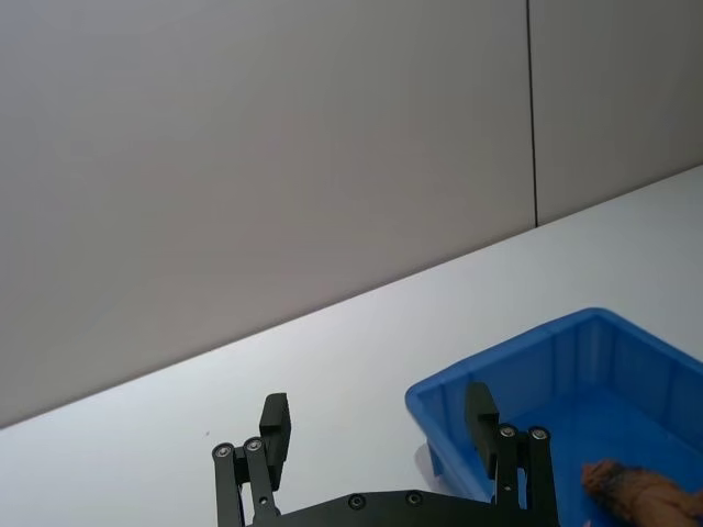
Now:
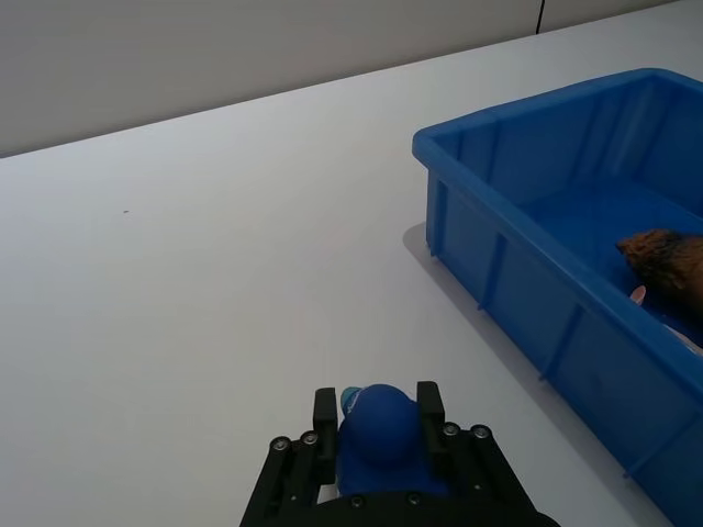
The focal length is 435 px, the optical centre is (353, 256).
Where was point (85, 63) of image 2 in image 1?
[183, 310]
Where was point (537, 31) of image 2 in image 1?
[536, 223]
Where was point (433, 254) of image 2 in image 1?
[436, 474]
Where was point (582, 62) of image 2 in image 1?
[574, 255]
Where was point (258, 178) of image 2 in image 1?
[305, 399]
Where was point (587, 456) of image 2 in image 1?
out of view
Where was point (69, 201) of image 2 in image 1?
[169, 427]
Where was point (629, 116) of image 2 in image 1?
[587, 343]
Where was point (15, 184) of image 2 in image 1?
[133, 412]
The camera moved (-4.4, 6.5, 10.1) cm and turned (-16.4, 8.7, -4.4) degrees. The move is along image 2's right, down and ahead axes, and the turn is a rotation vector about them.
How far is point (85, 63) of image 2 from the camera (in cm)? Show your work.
Same point in image 1: (183, 310)
Lens distortion: small
Without the rotation = (183, 310) rotated by (16.4, -8.7, 4.4) degrees = (100, 167)
Shift in y = 167 − 63 = 104 px
Pixels from centre = 167 − 256 = -89 px
Depth = (focal length × move down − pixels from centre × move ahead) / shift = (435 × 6.5 − (-89) × 10.1) / 104 = (2827.5 − (-898.9)) / 104 = 3726.4 / 104 = 35.8 cm
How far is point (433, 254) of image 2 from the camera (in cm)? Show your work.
Same point in image 1: (436, 474)
Lens distortion: small
Without the rotation = (436, 474) rotated by (16.4, -8.7, 4.4) degrees = (354, 335)
Shift in y = 335 − 254 = 81 px
Pixels from centre = 335 − 256 = 79 px
Depth = (focal length × move down − pixels from centre × move ahead) / shift = (435 × 6.5 − 79 × 10.1) / 81 = (2827.5 − 797.9) / 81 = 2029.6 / 81 = 25.1 cm
